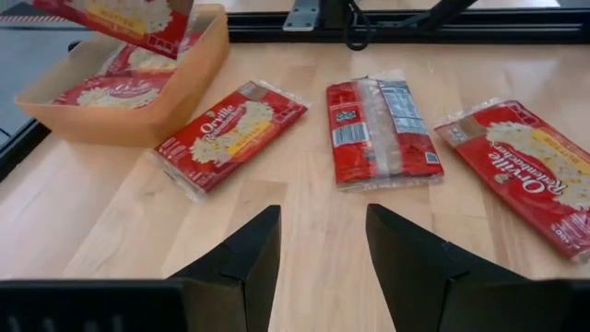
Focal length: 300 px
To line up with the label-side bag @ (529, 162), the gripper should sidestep right.
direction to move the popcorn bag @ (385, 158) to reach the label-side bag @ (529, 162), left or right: right
